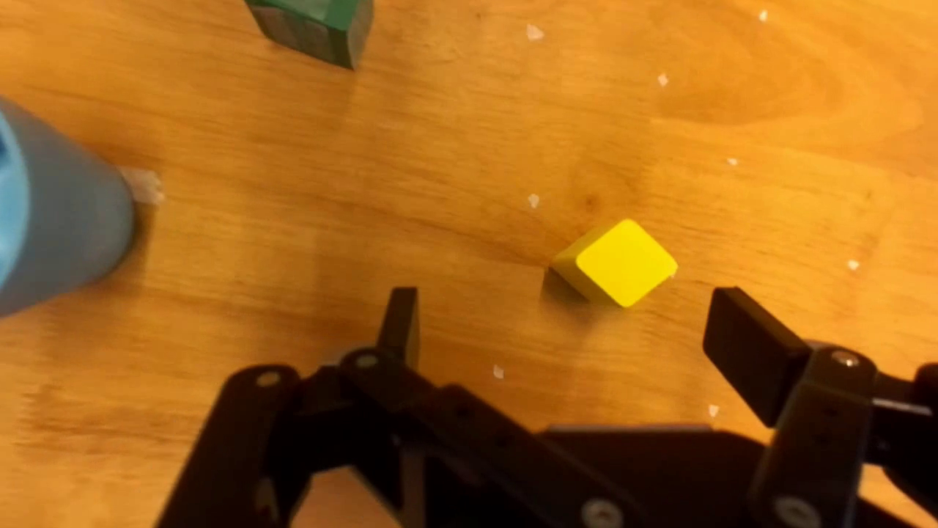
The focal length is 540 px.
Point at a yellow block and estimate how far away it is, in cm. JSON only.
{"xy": [613, 265], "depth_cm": 20.8}
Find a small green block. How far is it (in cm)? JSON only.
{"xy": [317, 26], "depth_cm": 19.0}
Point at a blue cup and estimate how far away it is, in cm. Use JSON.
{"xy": [67, 202], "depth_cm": 15.5}
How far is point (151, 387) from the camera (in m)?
0.216
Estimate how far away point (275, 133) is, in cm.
22.3
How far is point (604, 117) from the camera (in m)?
0.244
